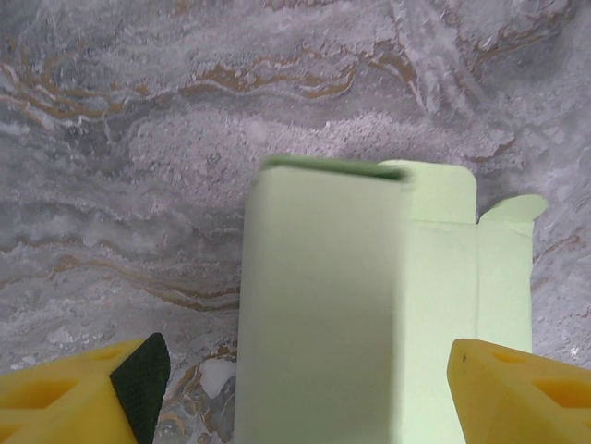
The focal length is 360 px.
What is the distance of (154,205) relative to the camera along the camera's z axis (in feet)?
0.590

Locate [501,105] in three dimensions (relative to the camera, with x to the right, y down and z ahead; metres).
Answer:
(0.129, -0.074, 0.229)

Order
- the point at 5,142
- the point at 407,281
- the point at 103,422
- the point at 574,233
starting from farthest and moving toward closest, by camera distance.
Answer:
the point at 574,233 > the point at 407,281 > the point at 5,142 > the point at 103,422

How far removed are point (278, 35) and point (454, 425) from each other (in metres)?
0.246

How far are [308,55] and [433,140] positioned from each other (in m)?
0.088

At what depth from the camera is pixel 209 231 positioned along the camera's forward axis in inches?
7.30

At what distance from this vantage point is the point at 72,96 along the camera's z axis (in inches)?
6.82

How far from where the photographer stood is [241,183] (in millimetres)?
190

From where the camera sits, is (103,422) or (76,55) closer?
(103,422)

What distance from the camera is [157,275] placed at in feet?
0.587

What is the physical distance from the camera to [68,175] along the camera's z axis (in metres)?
0.172

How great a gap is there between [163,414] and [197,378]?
0.075ft

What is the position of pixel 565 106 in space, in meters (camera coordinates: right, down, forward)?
(0.178, -0.078, 0.240)

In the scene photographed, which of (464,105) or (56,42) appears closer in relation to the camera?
(56,42)

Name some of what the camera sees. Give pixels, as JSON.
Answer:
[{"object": "paper box", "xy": [323, 314]}]

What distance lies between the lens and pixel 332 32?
0.205 meters

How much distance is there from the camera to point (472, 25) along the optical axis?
226 mm

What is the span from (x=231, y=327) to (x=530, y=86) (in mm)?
240
